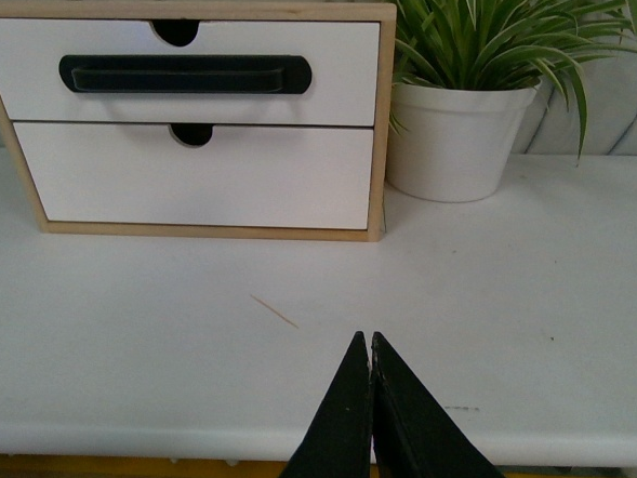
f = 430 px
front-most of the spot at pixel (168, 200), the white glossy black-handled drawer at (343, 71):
white glossy black-handled drawer at (343, 71)
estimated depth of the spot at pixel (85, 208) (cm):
42.7
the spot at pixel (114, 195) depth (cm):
41.7
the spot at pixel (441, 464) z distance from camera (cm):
6.1
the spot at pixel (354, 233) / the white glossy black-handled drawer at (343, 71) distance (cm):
15.3
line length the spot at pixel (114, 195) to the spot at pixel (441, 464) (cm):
42.3
